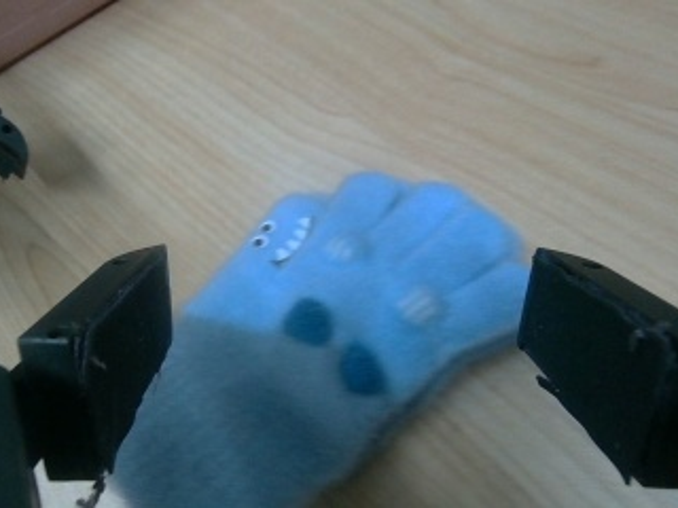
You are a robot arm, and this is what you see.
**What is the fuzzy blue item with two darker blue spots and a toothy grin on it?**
A glove

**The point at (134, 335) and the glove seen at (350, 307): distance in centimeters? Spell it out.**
seven centimetres

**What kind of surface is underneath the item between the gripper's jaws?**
A light wood-grain surface

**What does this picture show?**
A fuzzy blue glove with a small cartoon face lies on a light wood-grain surface between the dark jaws of a gripper.

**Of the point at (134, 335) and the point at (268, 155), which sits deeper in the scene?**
the point at (268, 155)

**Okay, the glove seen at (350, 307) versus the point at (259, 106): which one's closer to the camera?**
the glove seen at (350, 307)

